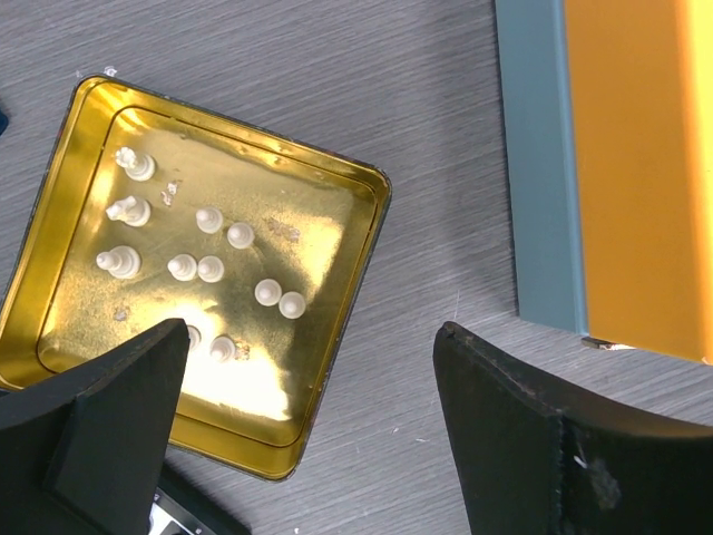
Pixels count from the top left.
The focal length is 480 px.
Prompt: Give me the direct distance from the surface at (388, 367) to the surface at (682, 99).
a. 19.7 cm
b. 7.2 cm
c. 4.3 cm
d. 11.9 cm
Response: a

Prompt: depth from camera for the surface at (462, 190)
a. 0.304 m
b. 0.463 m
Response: a

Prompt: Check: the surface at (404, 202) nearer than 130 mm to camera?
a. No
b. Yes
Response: a

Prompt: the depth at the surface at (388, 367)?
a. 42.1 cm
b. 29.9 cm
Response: b

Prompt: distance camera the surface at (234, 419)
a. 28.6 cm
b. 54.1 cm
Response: a

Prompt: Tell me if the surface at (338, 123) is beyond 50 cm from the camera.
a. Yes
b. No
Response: b

